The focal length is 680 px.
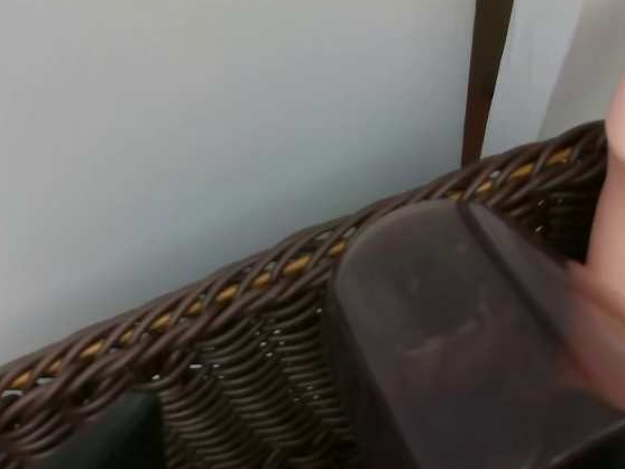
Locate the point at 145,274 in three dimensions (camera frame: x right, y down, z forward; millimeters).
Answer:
(-60, 14, 249)

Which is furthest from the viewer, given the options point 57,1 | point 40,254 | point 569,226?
point 40,254

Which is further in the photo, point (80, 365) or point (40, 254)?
point (40, 254)

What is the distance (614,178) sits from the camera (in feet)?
0.558

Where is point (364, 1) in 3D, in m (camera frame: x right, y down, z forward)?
(0.015, -0.068, 0.203)

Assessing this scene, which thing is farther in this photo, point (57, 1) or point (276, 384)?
point (276, 384)

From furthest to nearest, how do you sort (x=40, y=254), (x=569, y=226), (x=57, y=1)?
1. (x=40, y=254)
2. (x=569, y=226)
3. (x=57, y=1)

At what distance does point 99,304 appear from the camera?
9.95 inches

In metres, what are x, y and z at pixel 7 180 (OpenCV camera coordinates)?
(-0.088, -0.016, 0.204)

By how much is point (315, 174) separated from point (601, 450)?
6.40 inches

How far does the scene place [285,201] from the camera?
24.9 centimetres

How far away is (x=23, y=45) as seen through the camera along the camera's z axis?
17.7 cm

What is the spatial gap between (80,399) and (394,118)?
136 mm

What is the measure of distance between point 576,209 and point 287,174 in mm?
97

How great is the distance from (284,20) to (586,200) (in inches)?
3.95

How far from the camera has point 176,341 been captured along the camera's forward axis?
0.180m

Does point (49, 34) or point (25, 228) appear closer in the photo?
point (49, 34)

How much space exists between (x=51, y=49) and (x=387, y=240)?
0.327 ft

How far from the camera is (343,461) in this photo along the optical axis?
0.769 ft

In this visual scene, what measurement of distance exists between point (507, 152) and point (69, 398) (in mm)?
137

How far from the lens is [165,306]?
0.182 meters

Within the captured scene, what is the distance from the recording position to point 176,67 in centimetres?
19.7

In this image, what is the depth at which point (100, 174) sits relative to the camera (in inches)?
8.40
